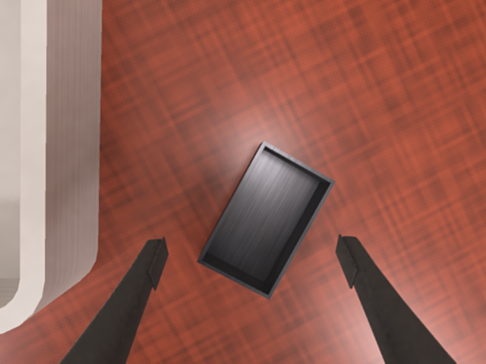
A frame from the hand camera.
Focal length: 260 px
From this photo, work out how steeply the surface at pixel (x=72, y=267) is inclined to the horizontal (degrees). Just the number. 90
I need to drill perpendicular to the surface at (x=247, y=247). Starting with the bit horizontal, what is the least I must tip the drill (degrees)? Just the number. 90
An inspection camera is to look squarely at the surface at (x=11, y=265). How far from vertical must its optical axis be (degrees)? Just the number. 0
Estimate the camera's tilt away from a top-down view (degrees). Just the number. 4
